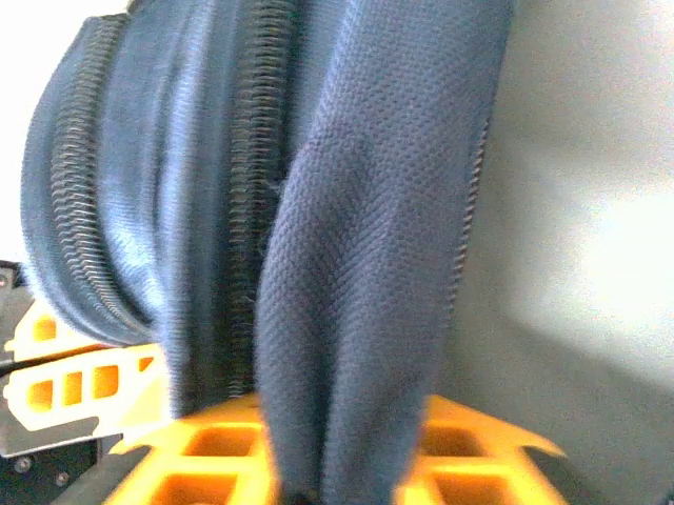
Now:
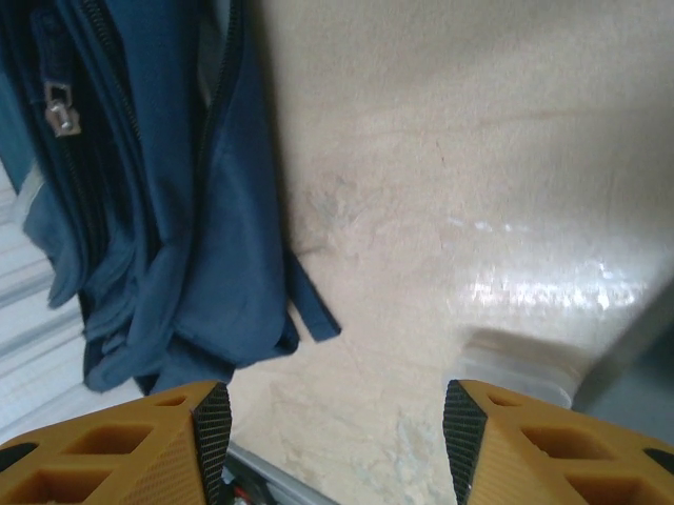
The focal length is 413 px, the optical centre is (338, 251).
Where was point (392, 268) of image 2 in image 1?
out of view
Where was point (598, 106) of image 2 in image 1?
out of view
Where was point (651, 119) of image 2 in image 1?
out of view
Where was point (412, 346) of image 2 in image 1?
out of view
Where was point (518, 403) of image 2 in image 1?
on the gripper
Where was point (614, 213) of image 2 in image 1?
out of view
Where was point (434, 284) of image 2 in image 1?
out of view
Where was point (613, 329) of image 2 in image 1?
out of view
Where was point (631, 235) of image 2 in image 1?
out of view
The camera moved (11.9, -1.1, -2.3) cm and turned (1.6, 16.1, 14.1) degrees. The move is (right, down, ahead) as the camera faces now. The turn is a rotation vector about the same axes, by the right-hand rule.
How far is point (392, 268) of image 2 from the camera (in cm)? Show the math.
Same point in image 1: out of view, so can't triangulate
Depth by eye ≈ 16.5 cm
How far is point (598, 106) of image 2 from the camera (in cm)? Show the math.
Same point in image 1: out of view, so can't triangulate
Depth by eye ≈ 9.4 cm
